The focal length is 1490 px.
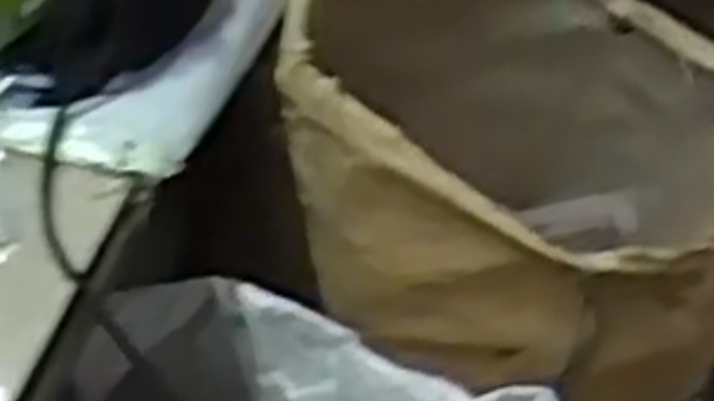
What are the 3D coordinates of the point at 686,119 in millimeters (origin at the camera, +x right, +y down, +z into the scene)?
(258, -64, 1171)

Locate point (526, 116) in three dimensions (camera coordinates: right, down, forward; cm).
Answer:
(14.5, -7.1, 127.2)

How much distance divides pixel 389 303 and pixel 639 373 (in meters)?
0.17

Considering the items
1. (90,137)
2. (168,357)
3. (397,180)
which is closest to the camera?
(90,137)

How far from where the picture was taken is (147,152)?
2.542ft

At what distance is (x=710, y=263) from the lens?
951 millimetres

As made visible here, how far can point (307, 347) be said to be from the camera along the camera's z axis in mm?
835

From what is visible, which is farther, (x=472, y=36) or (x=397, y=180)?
(x=472, y=36)

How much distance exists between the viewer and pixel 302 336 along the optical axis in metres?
0.84

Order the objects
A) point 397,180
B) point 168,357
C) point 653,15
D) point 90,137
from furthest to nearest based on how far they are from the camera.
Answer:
point 653,15 → point 397,180 → point 168,357 → point 90,137

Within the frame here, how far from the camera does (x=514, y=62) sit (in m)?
1.24

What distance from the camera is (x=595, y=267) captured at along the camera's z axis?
918 millimetres

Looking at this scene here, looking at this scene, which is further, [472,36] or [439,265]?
[472,36]

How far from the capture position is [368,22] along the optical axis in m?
1.19

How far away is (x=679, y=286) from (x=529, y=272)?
0.317 ft

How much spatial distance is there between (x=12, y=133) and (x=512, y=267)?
345mm

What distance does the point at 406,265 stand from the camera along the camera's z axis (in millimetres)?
967

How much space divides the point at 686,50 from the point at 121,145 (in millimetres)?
556

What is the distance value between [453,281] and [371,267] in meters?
0.05

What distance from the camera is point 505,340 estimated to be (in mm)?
990

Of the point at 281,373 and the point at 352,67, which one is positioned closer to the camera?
the point at 281,373

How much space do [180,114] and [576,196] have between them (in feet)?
1.91

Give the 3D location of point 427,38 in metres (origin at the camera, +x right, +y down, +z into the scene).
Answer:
(0.058, -0.133, 1.221)
